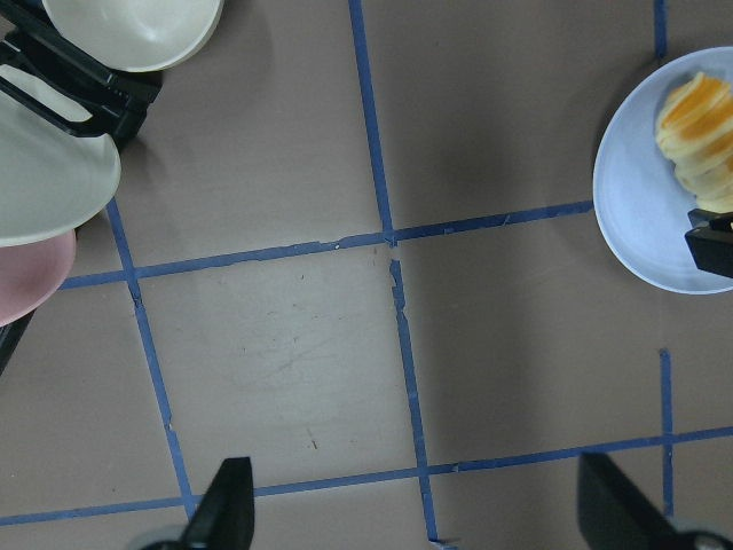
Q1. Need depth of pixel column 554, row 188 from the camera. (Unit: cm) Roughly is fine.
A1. 46 cm or so.

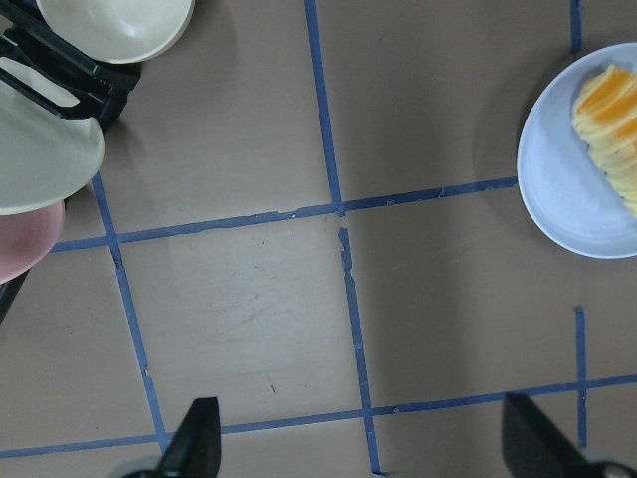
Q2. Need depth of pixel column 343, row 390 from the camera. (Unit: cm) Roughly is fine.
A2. 52 cm or so.

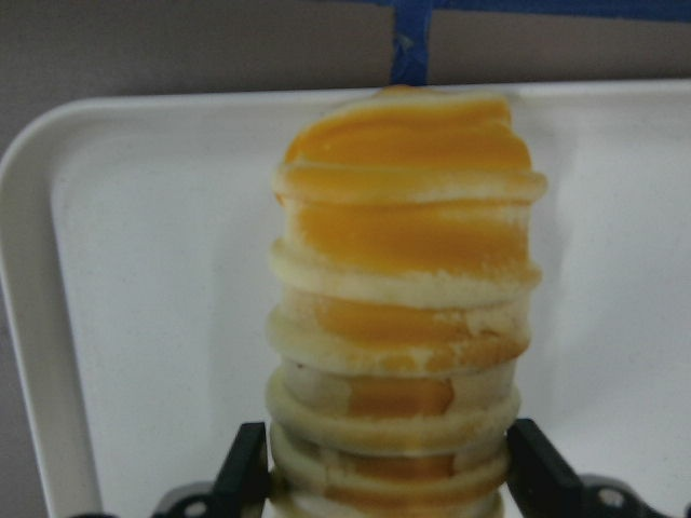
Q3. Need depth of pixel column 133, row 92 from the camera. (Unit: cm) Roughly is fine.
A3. 14 cm or so.

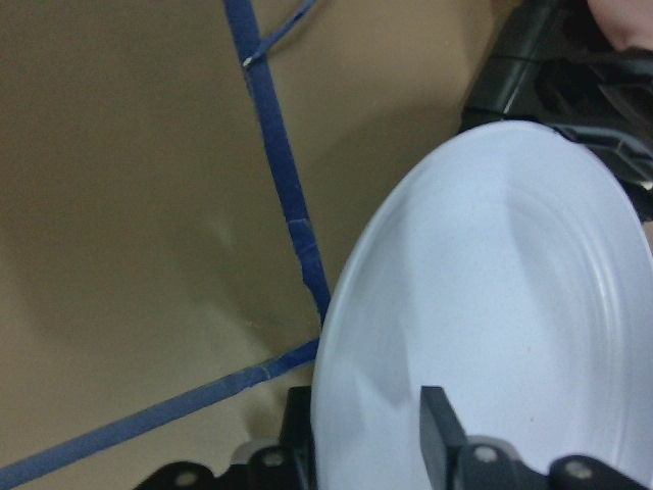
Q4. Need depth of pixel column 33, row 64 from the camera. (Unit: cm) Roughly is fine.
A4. 15 cm or so.

